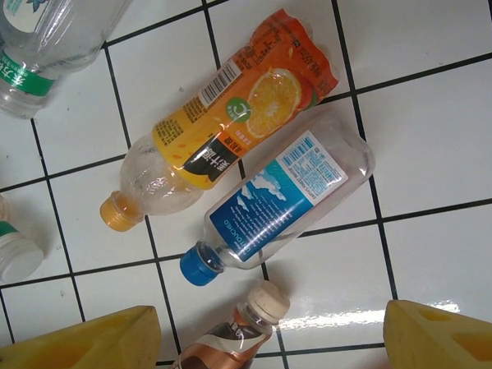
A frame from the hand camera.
[request] Toward which side of the image, left or right, must the green label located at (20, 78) move to be horizontally centred?
[reply] right
[request] Which way in the image, up or down, should the robot move the orange juice bottle located at (280, 74) to put it at the blue-labelled bottle located at (324, 162)?
[reply] down
[request] Which lateral direction should the end effector move to line up with the blue-labelled bottle located at (324, 162)?
[reply] right
[request] Going by the picture alone, is the green label up or down from the blue-labelled bottle located at (324, 162)? One word.
[reply] up
[request] Could you check if the orange juice bottle located at (280, 74) is to the left or right of the green label in this image?
[reply] right
